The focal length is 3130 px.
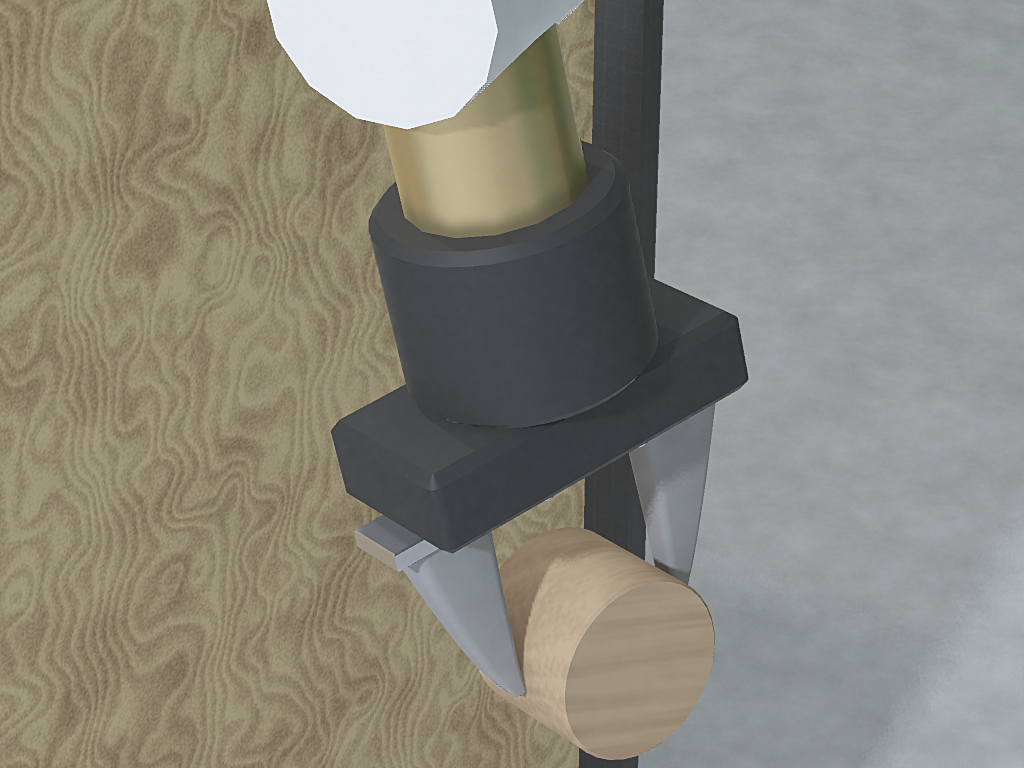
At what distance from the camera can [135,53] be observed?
1136 mm

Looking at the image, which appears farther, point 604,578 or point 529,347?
point 604,578

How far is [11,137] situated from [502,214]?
12.60 inches

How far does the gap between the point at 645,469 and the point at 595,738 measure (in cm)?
7.9

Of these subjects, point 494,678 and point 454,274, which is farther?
point 494,678

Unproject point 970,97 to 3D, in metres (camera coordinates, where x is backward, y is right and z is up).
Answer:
(-3.125, 0.458, 0.286)

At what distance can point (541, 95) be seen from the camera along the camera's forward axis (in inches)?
32.16

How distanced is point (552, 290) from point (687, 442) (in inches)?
4.03

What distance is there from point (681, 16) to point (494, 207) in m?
2.492

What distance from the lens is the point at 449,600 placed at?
0.876 meters

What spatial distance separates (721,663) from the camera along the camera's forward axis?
7.585ft

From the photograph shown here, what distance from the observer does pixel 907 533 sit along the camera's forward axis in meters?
2.460

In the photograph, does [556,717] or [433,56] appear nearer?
[433,56]

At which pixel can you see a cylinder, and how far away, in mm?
(604, 642), 896 mm

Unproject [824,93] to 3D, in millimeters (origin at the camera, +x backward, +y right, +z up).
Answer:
(-3131, 312, 290)

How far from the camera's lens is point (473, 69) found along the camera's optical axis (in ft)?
2.571

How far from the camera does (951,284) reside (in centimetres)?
280.0

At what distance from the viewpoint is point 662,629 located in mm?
908
